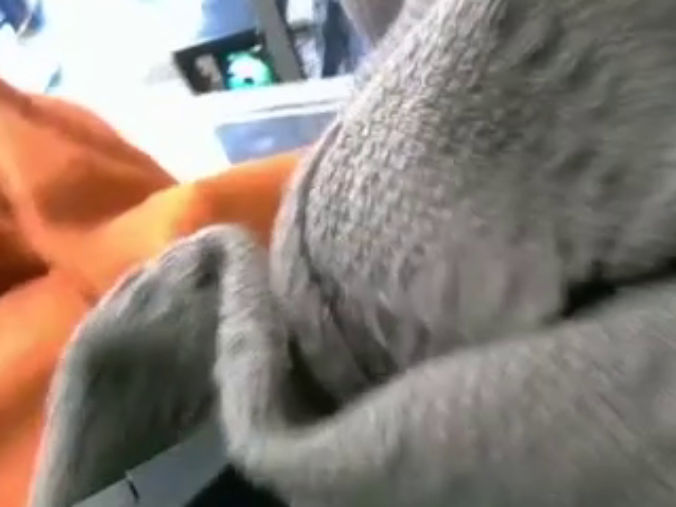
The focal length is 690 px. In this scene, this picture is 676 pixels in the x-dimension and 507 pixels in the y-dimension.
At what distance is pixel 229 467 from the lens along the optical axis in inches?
3.11

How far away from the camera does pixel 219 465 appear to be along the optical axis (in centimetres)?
7.9

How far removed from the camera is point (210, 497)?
74 millimetres

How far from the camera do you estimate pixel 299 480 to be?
0.07 meters

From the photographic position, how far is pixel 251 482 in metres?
0.08
